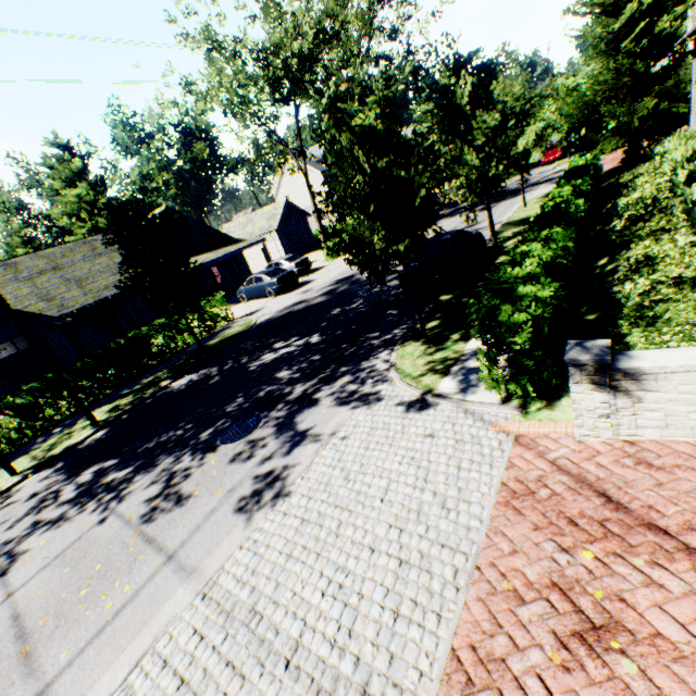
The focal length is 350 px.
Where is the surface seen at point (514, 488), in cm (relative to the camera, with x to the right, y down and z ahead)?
(218, 184, 454)

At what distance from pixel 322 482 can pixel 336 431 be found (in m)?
1.33

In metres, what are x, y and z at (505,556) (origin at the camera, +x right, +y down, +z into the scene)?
(1.74, 2.30, 3.85)

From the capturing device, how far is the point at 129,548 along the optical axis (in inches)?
238

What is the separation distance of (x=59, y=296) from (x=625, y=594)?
95.1 feet

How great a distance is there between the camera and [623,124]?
16344 mm

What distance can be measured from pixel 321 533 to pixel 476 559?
6.83 feet

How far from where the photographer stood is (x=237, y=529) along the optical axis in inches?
220

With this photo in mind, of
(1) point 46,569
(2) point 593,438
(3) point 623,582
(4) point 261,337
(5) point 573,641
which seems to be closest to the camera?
(5) point 573,641

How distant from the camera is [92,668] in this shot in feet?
14.2

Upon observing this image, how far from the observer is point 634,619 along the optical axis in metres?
2.91

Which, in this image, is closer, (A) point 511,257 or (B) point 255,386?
(A) point 511,257

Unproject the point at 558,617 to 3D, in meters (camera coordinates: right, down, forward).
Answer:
(1.91, 2.44, 3.16)

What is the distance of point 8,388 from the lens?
18812 mm

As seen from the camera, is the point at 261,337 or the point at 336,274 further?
the point at 336,274

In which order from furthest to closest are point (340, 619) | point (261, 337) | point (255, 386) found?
point (261, 337), point (255, 386), point (340, 619)

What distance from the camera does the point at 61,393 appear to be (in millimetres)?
13344

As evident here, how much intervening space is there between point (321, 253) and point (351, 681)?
106 feet

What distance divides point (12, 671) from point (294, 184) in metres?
54.7

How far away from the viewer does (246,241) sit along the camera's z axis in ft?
92.1

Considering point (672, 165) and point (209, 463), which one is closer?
point (209, 463)

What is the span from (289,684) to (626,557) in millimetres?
3514

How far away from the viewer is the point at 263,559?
4863 mm
